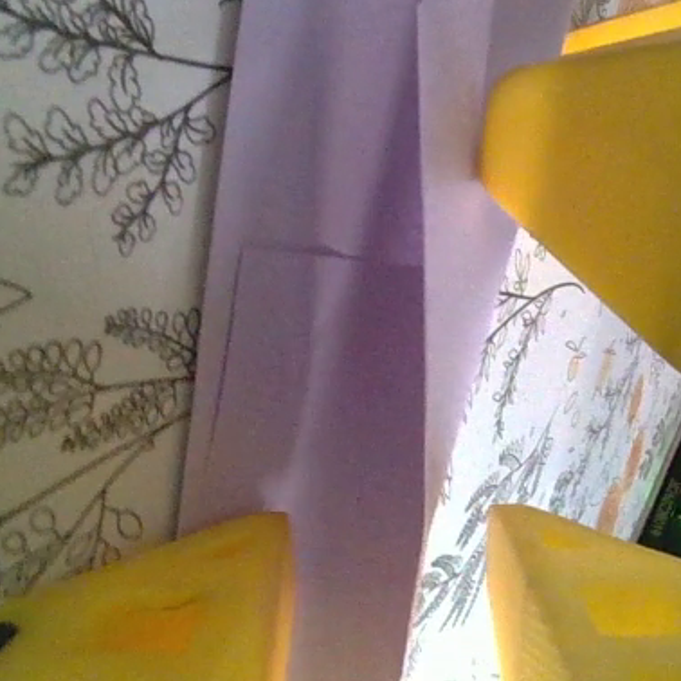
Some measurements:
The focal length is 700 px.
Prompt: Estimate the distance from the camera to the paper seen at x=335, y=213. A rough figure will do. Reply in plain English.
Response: 4 inches.

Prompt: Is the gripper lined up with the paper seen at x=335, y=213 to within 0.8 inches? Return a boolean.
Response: False

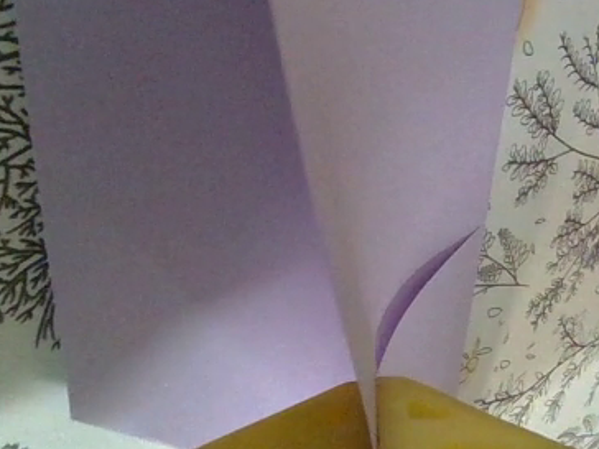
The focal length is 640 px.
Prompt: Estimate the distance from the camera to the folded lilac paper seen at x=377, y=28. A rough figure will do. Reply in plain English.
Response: 4 inches.

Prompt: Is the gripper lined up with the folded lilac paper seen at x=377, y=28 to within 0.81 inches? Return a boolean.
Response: False

